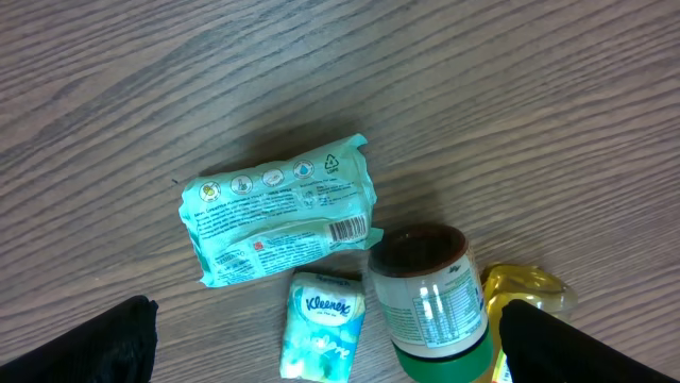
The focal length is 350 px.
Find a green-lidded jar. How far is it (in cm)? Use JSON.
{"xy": [421, 262], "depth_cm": 20.4}
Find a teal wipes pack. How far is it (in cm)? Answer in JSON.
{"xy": [326, 309], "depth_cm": 23.1}
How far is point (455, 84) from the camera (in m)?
0.23
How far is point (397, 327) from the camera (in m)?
0.21
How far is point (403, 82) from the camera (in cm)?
22.6
